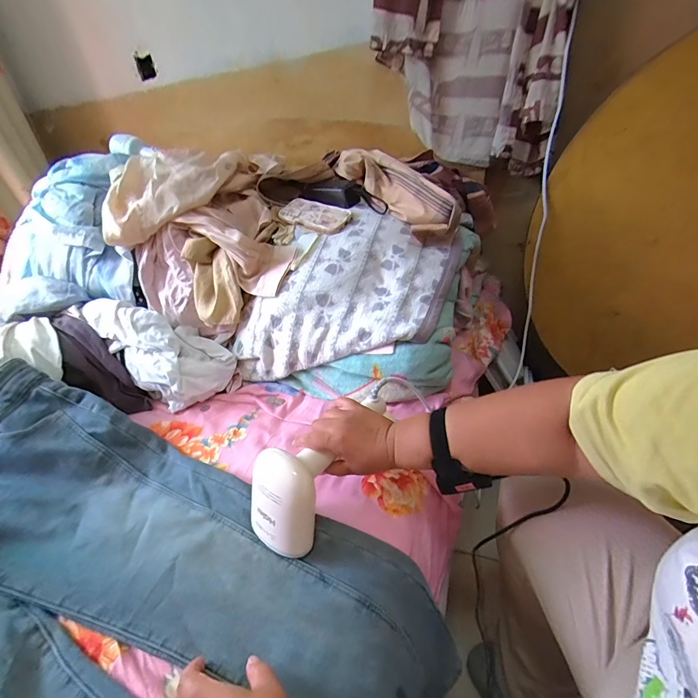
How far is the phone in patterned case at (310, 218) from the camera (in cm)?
81.1
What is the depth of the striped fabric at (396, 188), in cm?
79.1
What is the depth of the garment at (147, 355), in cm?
72.9
